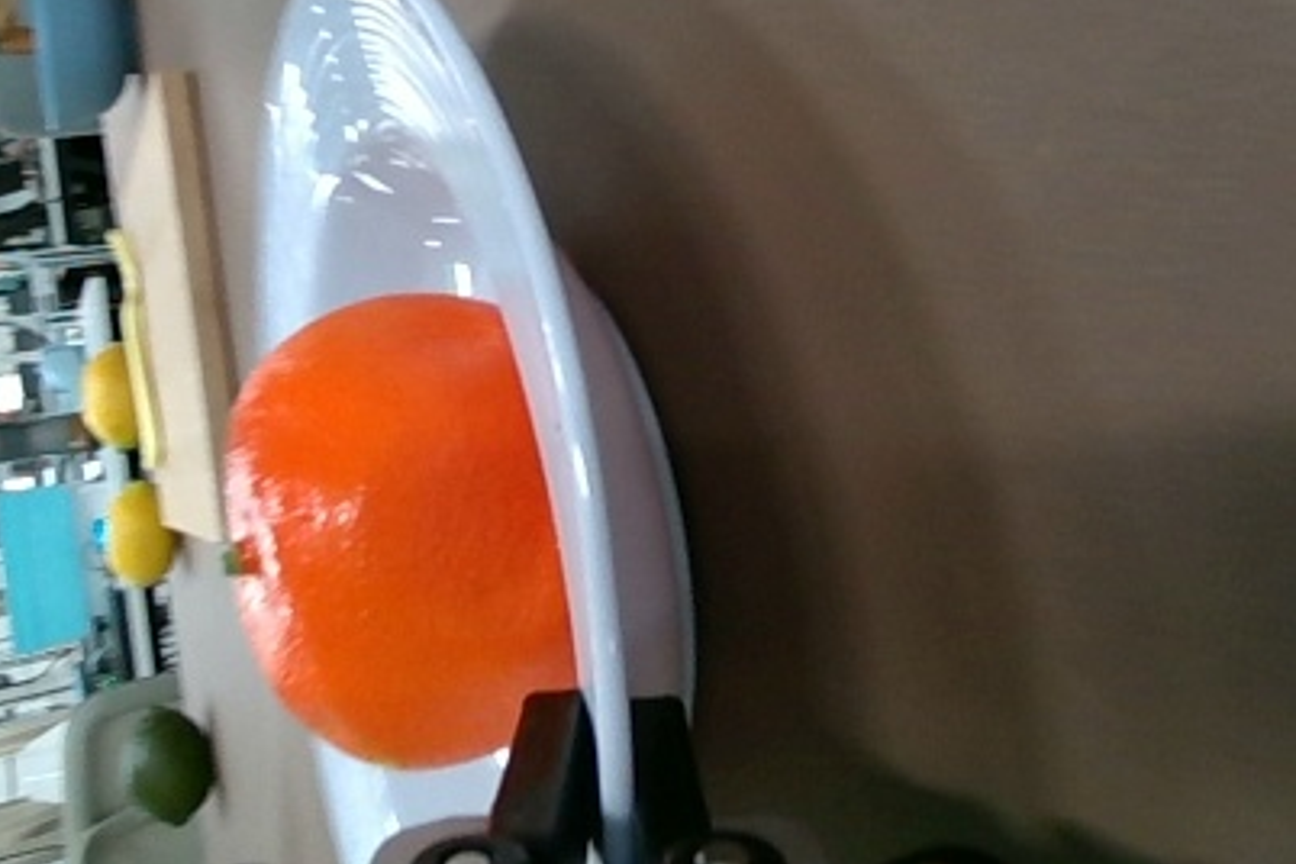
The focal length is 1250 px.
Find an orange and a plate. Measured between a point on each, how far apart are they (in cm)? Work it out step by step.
Orange: at (385, 485), depth ≈ 17.0 cm
Plate: at (391, 172), depth ≈ 23.9 cm
Difference across the image ≈ 5.2 cm
Depth difference = 23.9 - 17.0 = 6.9 cm
Straight-line distance = sqrt(difference across the image^2 + depth difference^2) = sqrt(5.2^2 + 6.9^2) = 8.6 cm
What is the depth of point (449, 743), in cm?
17.7
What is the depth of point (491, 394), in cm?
17.8
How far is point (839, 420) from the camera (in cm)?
15.8
